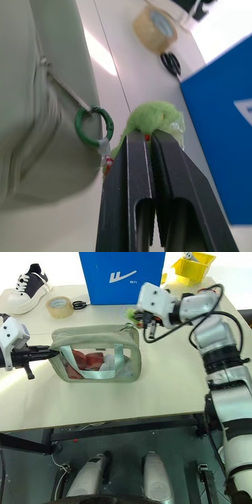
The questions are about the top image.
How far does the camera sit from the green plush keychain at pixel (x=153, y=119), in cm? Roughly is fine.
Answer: Close to 9 cm.
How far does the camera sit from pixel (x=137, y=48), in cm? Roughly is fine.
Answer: Close to 44 cm.
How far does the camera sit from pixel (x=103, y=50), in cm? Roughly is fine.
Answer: Close to 36 cm.
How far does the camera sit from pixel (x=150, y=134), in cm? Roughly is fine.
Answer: Close to 9 cm.
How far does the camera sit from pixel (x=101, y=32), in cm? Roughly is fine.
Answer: Close to 38 cm.
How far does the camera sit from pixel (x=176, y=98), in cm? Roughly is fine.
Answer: Close to 46 cm.
